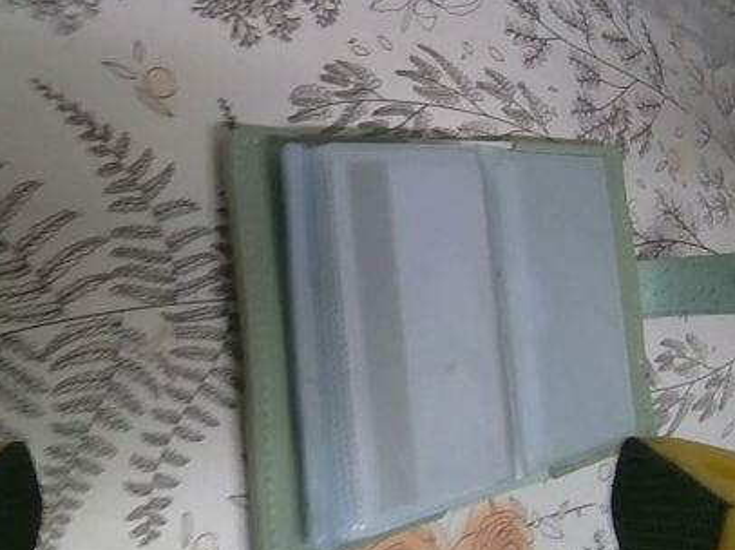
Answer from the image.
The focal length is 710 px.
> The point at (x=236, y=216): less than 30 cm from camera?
Yes.
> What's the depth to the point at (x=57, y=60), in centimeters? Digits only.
14.1
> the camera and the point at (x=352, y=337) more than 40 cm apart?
No.
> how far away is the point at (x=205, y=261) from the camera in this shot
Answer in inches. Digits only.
6.3
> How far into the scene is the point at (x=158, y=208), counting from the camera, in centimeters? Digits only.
15.4
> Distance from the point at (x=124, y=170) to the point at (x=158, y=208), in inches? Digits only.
0.4
